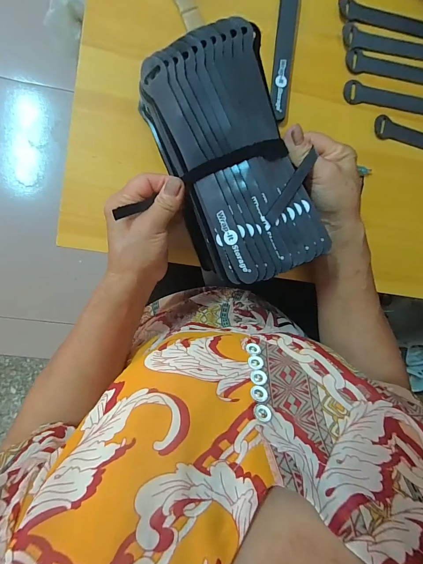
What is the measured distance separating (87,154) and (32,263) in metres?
0.608

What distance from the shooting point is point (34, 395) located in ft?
0.954

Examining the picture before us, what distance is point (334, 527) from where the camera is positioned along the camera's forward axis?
6.12 inches

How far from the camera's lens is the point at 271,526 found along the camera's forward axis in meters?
0.156

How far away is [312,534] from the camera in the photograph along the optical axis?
0.154 meters

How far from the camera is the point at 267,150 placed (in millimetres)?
259

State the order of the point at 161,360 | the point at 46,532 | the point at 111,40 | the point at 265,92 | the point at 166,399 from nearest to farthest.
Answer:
1. the point at 46,532
2. the point at 166,399
3. the point at 161,360
4. the point at 265,92
5. the point at 111,40

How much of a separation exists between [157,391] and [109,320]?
0.102m

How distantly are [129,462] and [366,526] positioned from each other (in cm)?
12.8

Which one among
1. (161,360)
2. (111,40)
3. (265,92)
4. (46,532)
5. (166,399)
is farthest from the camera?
(111,40)

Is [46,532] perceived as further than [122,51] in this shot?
No

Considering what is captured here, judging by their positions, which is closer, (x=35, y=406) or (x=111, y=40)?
(x=35, y=406)

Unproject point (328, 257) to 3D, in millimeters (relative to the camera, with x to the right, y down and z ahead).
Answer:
(123, -25, 323)

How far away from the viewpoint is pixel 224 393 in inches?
8.44

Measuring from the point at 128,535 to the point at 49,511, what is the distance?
0.050 metres

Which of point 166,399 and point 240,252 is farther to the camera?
point 240,252

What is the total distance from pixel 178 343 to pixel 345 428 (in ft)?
0.432

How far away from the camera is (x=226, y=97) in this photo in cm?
24.8

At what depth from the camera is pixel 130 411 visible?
0.664 feet

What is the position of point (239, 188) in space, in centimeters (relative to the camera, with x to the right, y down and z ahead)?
(2.4, -7.8, 25.8)

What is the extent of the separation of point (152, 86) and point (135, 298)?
183mm

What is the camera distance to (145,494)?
162 mm

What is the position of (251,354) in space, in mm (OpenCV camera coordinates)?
(31, 56, 239)
